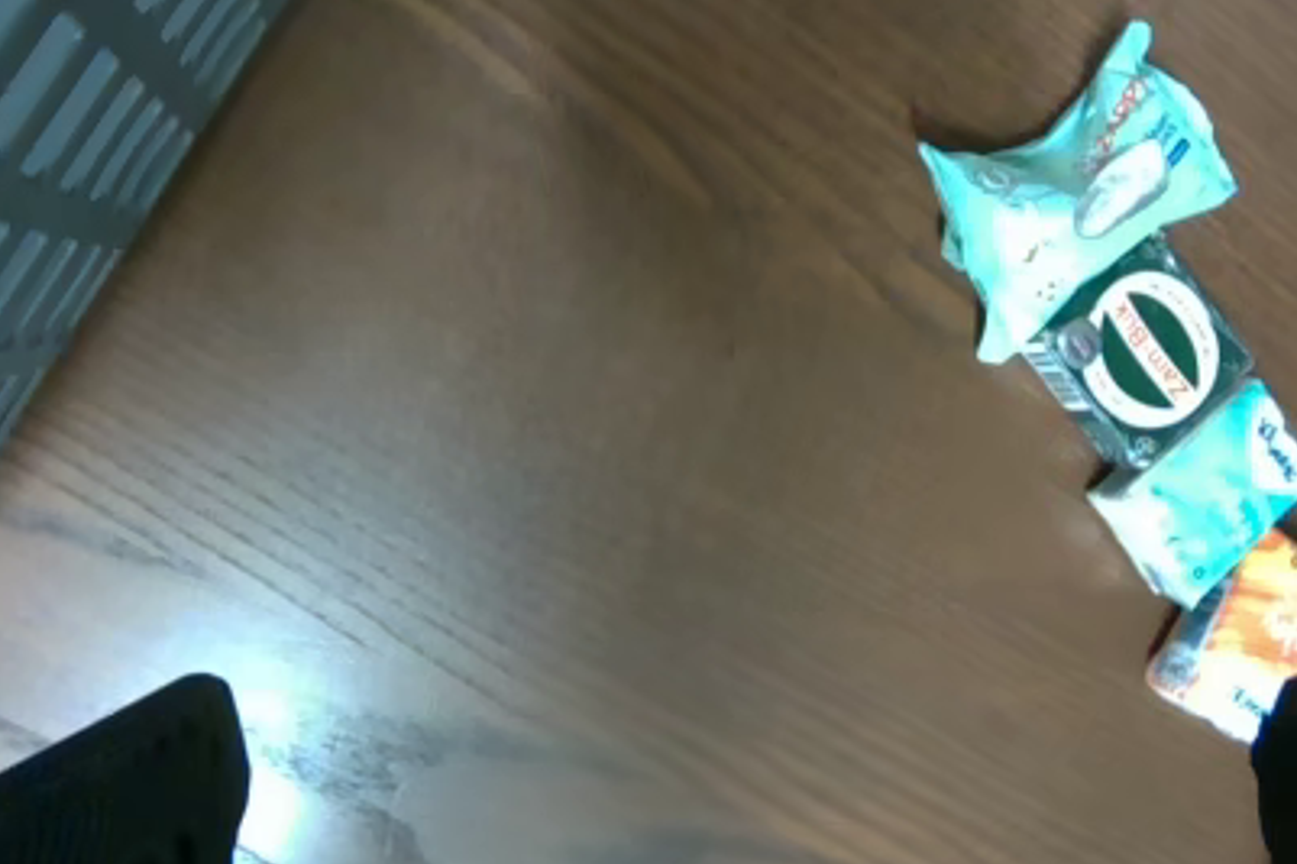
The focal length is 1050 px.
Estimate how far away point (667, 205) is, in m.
0.359
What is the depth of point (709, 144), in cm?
36.2
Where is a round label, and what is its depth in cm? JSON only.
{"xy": [1162, 354], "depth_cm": 37.6}
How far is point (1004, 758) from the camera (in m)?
0.389
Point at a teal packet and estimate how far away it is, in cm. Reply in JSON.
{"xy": [1052, 202], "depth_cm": 35.5}
